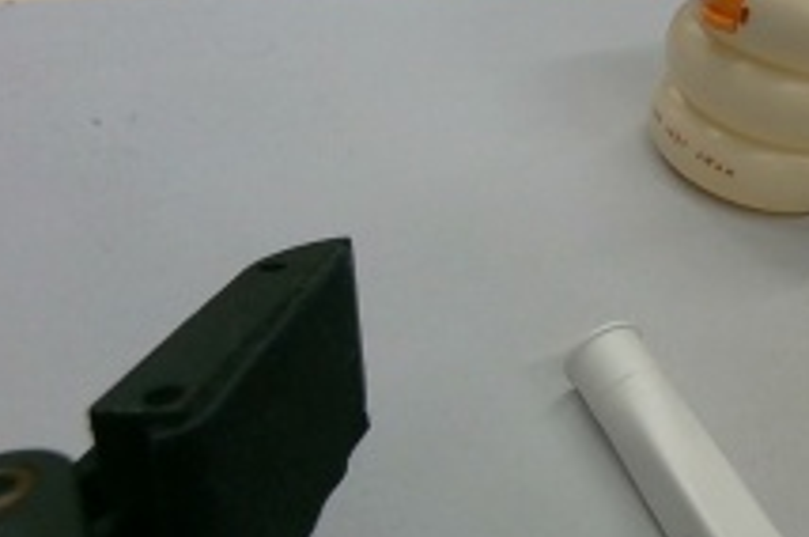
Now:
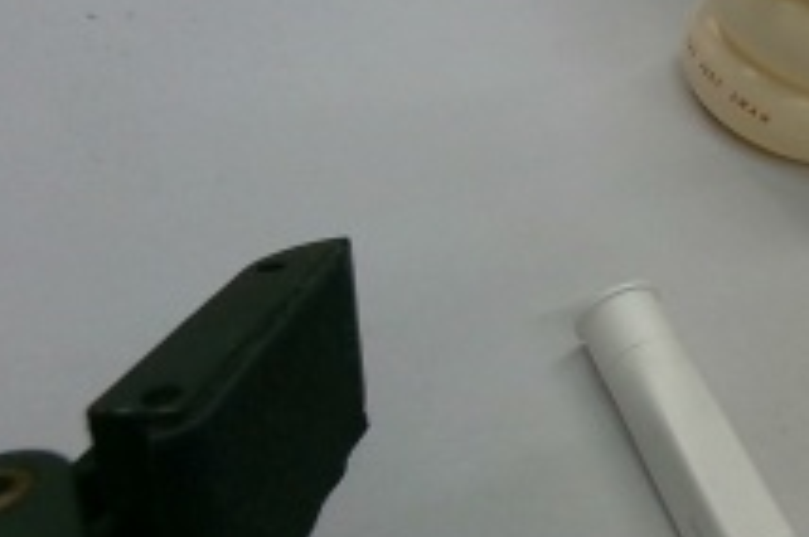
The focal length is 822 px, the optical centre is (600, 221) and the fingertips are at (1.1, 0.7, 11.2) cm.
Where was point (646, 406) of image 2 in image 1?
[636, 434]
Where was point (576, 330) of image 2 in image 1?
[566, 373]
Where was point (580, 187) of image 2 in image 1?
[561, 245]
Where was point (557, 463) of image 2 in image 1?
[555, 497]
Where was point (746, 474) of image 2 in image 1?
[736, 488]
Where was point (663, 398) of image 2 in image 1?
[652, 424]
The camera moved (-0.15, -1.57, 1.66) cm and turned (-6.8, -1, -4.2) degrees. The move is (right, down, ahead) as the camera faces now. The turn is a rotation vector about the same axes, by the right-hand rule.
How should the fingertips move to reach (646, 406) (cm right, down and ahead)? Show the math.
Match in image 1: (636, 434)
Lens distortion: small
Without the rotation = (636, 434) rotated by (6.8, 1, 4.2) degrees = (638, 335)
Shift in y = 335 - 406 = -71 px
Pixels from centre = 335 - 221 = 114 px
Depth = (focal length × move down - pixels from centre × move ahead) / shift = (822 × (-1.57) - 114 × 1.66) / (-71) = (-1290.54 - 189.24) / (-71) = -1479.78 / (-71) = 20.8 cm
Right of the camera = (x - centre x) × depth / focal length = (646 - 600) × 20.8 / 822 = 1.2 cm
Down from the camera = (y - centre y) × depth / focal length = (406 - 221) × 20.8 / 822 = 4.7 cm
From the fingertips = (right, down, depth) - fingertips = (1.2, 4.7, 20.8) - (1.1, 0.7, 11.2) = (0.1, 4.0, 9.6) cm
Between the fingers? no
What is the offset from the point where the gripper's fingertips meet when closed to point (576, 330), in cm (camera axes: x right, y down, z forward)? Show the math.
Match in image 1: (566, 373)
Lens distortion: small
Without the rotation = (566, 373) rotated by (6.8, 1, 4.2) degrees = (573, 272)
Shift in y = 272 - 330 = -58 px
Pixels from centre = 272 - 221 = 51 px
Depth = (focal length × move down - pixels from centre × move ahead) / shift = (822 × (-1.57) - 51 × 1.66) / (-58) = (-1290.54 - 84.66) / (-58) = -1375.2 / (-58) = 23.7 cm
Right of the camera = (x - centre x) × depth / focal length = (576 - 600) × 23.7 / 822 = -0.7 cm
Down from the camera = (y - centre y) × depth / focal length = (330 - 221) × 23.7 / 822 = 3.1 cm
From the fingertips = (right, down, depth) - fingertips = (-0.7, 3.1, 23.7) - (1.1, 0.7, 11.2) = (-1.8, 2.4, 12.5) cm
Between the fingers? no
